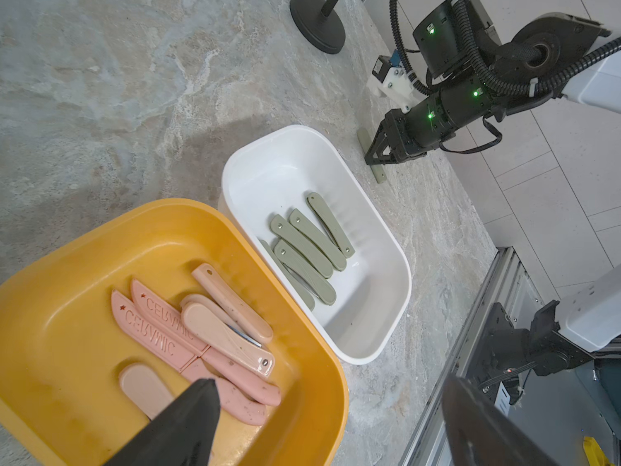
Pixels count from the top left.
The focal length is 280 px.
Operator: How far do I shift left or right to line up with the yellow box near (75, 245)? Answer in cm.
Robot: 16.4 cm to the left
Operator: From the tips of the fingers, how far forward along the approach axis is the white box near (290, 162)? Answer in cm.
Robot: 30.1 cm
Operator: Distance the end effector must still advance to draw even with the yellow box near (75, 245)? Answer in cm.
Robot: 8.9 cm
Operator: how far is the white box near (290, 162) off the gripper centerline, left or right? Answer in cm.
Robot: 5.9 cm to the left
